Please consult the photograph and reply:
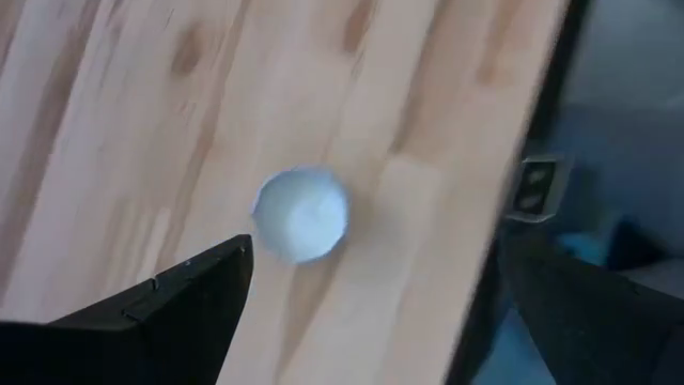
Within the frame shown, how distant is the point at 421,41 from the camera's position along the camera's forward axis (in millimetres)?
255

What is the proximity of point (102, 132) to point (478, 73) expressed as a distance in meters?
0.272

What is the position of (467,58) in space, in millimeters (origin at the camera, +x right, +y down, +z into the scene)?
(93, -104, 260)

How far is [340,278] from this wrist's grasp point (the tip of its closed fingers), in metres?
0.149

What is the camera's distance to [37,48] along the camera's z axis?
0.228 m

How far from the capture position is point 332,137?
0.250 m

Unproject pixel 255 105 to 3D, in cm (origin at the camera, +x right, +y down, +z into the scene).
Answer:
(-6.2, -6.4, 24.4)

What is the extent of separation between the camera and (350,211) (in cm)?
25.2

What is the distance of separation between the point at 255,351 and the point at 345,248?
0.320 ft

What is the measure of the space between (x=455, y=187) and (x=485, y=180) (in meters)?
0.025

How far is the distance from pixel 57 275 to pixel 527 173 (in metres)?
0.331

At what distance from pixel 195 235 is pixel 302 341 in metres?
0.108

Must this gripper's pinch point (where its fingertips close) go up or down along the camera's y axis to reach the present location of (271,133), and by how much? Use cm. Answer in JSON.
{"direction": "up", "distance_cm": 6.3}

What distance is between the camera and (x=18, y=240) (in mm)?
229

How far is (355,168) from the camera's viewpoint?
0.827 feet

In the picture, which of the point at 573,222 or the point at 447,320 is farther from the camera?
the point at 447,320

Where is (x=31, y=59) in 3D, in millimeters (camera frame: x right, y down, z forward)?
(-207, -90, 227)

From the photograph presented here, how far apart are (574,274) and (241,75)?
0.230 meters

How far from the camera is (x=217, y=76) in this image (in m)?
0.240

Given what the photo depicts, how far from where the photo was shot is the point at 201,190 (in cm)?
24.1

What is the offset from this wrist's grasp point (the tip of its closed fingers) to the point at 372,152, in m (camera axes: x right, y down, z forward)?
(0.010, -0.051, 0.144)

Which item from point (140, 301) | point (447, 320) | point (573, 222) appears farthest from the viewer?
point (447, 320)

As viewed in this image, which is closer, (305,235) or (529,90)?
(305,235)

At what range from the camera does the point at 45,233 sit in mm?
230

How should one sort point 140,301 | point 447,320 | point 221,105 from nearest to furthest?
point 140,301 → point 221,105 → point 447,320

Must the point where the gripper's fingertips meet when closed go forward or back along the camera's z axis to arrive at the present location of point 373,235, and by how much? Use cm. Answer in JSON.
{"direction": "forward", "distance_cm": 14.5}

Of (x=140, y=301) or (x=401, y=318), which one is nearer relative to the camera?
(x=140, y=301)
